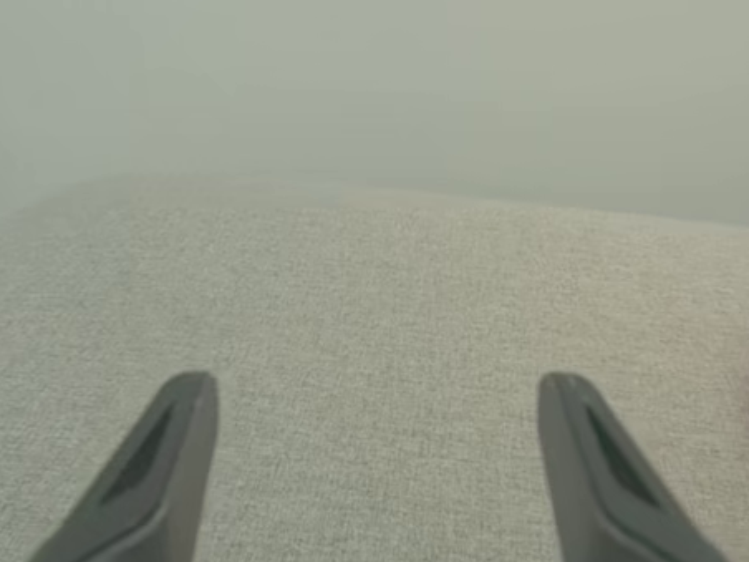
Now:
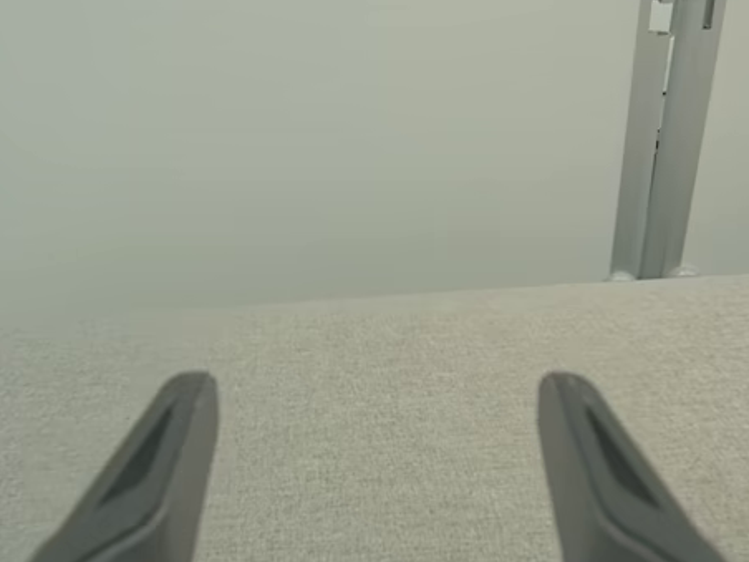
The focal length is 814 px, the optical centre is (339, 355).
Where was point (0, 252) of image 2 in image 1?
[206, 123]
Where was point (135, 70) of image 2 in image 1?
out of view
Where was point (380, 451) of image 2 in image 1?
[557, 312]
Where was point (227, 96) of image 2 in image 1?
[440, 10]
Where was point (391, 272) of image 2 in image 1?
[557, 204]
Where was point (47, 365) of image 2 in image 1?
[269, 206]
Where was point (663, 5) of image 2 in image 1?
out of view
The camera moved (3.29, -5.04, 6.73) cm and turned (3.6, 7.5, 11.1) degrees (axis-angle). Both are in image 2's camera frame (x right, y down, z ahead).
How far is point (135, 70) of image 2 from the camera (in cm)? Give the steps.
Same point in image 1: out of view, so can't triangulate
Estimated depth ≈ 69.3 cm
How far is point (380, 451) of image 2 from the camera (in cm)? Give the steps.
Same point in image 1: (557, 312)
Lens distortion: small
Corrected for the turn = (557, 312) rotated by (-3.6, -7.5, -11.1) degrees = (439, 333)
Parallax in y = 333 - 451 = -118 px
Pixels from centre = 333 - 355 = -22 px
Depth = (focal length * move down - pixels from centre * move ahead) / parallax = (814 * (-5.04) - (-22) * 6.73) / (-118) = (-4102.56 - (-148.06)) / (-118) = -3954.5 / (-118) = 33.5 cm
